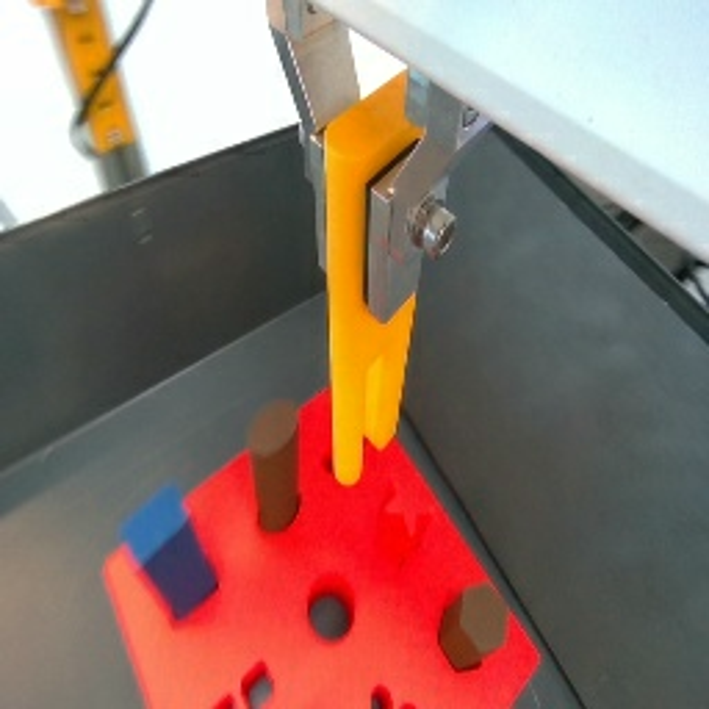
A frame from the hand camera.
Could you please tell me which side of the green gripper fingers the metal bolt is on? The gripper fingers are actually yellow-orange rather than green, and the bolt is on their right side.
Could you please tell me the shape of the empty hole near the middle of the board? The hole is round.
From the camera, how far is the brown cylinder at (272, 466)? I'd estimate 10.4 inches.
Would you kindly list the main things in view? Gripper, board with holes, several pegs, dark bin walls
